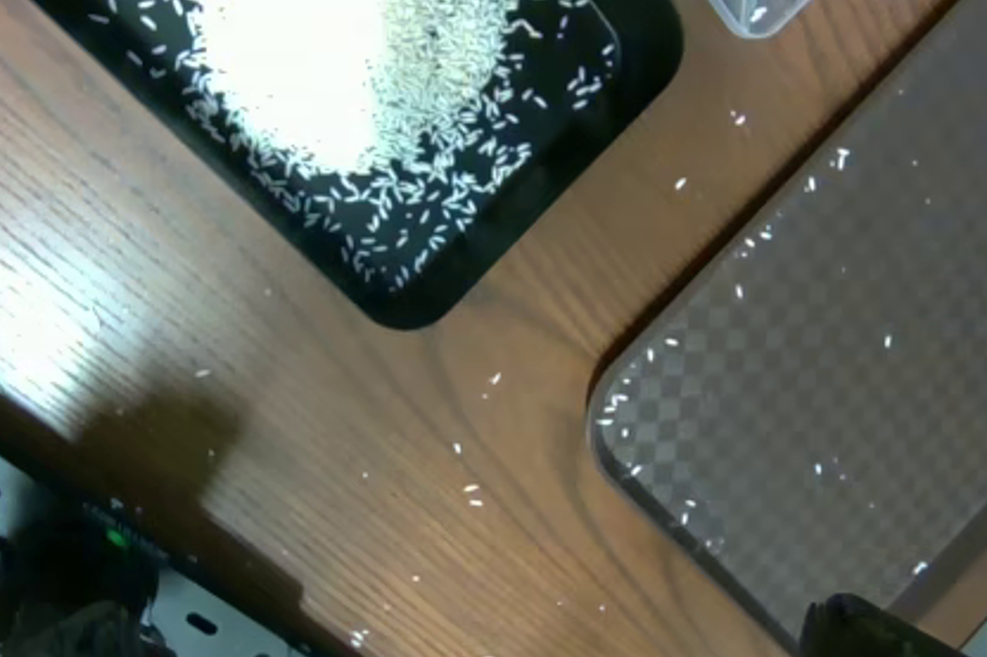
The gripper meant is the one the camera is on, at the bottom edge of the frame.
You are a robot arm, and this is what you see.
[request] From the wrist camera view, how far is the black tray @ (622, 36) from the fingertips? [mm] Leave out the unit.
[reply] 334
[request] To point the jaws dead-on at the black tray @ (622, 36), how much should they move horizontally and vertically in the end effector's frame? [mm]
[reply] 73 right, then 53 up
